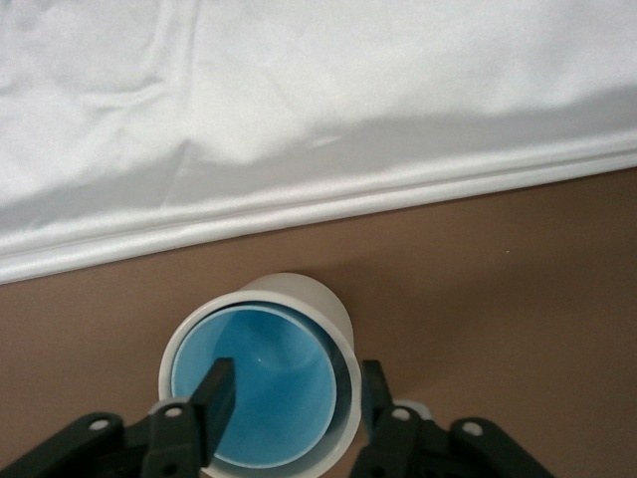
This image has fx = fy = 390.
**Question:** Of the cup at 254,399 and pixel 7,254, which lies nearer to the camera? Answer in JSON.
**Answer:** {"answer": "cup at 254,399"}

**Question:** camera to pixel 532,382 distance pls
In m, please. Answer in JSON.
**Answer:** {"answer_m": 0.243}

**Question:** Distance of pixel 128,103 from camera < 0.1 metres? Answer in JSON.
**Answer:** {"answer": false}

